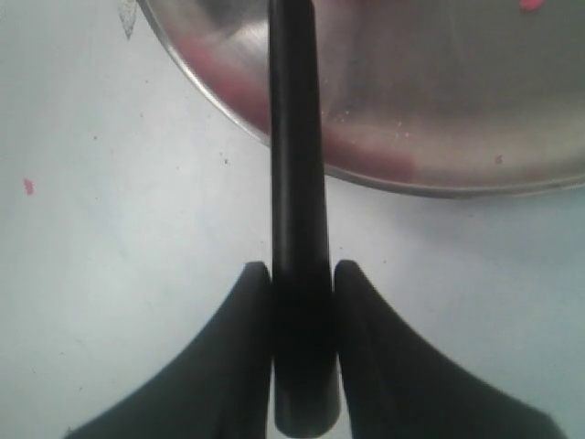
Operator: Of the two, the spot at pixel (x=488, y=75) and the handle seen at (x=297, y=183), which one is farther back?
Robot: the spot at pixel (x=488, y=75)
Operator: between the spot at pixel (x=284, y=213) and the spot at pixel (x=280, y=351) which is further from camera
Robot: the spot at pixel (x=284, y=213)
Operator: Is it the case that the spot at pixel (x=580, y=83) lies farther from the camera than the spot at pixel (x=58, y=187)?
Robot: no
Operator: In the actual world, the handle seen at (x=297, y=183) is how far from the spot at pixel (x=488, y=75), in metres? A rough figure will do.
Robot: 0.08 meters
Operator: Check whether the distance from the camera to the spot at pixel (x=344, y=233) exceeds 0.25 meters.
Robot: no
